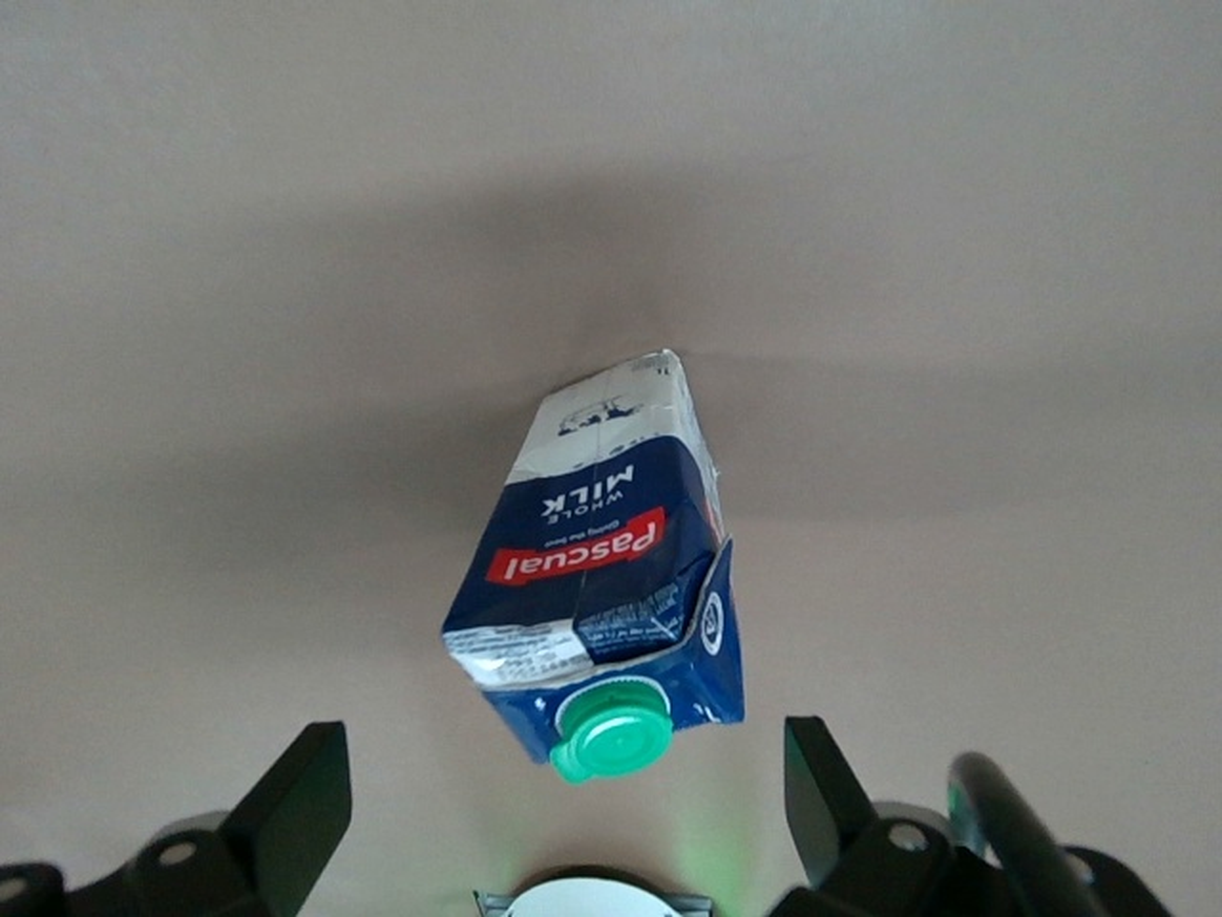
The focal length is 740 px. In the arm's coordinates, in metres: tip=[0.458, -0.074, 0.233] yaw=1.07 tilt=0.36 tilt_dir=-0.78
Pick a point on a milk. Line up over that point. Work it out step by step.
Milk: at (602, 583)
Where the gripper would land: (588, 618)
Error right in the image ~ 0.003 m
Error up in the image ~ 0.003 m
Image right, in the arm's axes = (cos(yaw), sin(yaw)) = (cos(1.07), sin(1.07)) = (0.480, 0.877)
Image up, in the arm's axes = (-sin(yaw), cos(yaw)) = (-0.877, 0.480)
Move = error right * image right + error up * image up = 0.003 * (0.480, 0.877) + 0.003 * (-0.877, 0.480) = (-0.001, 0.004) m
New position = tip + move = (0.458, -0.074) + (-0.001, 0.004) = (0.457, -0.070) m
Distance to move = sqrt((-0.001)**2 + 0.004**2) = 0.004 m
Lined up to begin with (within 0.02 m)? 0.004 < 0.02, so yes
